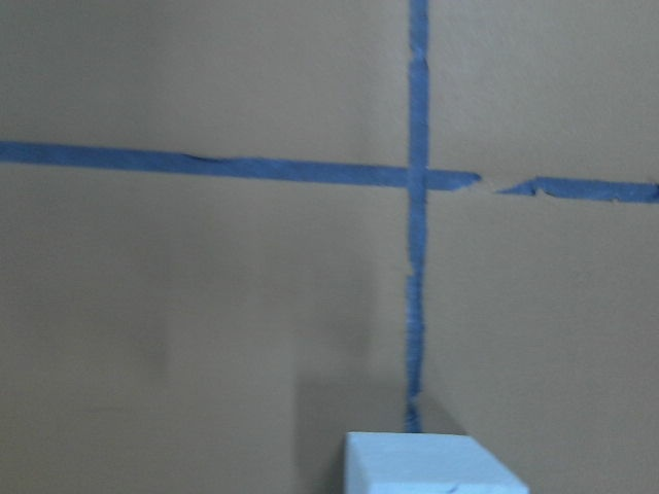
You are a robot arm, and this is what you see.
what is distance of the surface at (192,422) to the camera
Measure in cm. Number only.
Answer:
22.5
Depth estimate for the surface at (419,445), please. Measure in cm. Number only.
Answer:
21.4
How much is the distance from the surface at (361,163) to the surface at (192,422) (cm)? Number only.
Answer:
14.8
Say the depth of the surface at (579,168). Measure in cm. Number only.
Answer:
24.4
